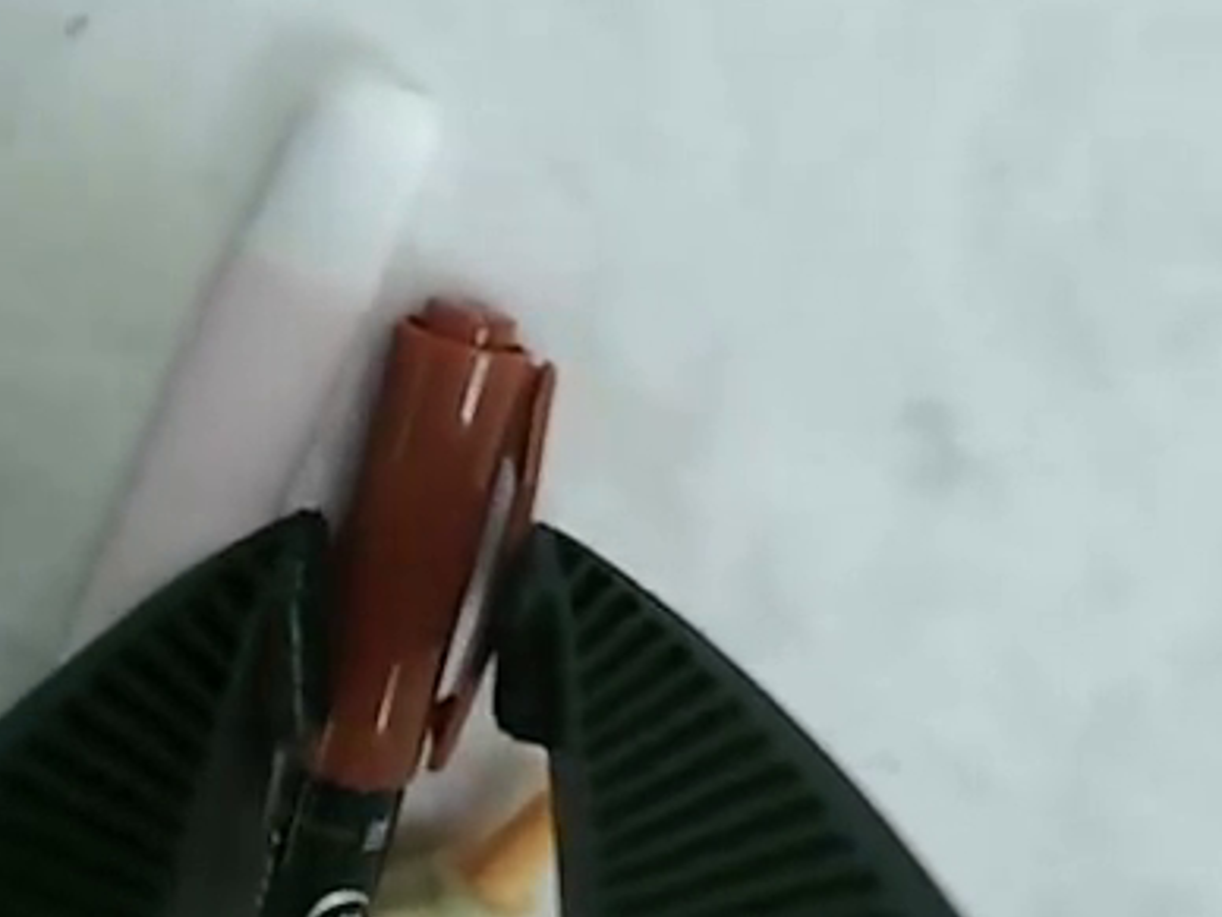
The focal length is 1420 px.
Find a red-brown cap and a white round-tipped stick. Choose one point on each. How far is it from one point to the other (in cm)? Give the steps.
Red-brown cap: pixel (442, 442), depth ~ 12.5 cm
White round-tipped stick: pixel (310, 237), depth ~ 12.2 cm
Offset in the image plane ~ 2.1 cm
Depth offset = 12.5 - 12.2 = 0.3 cm
Distance = sqrt(offset in the image plane**2 + depth offset**2) = sqrt(2.1**2 + 0.3**2) = 2.1 cm
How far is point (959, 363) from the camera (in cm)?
12.0
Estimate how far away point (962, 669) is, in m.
0.13
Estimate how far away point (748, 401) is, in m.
0.12
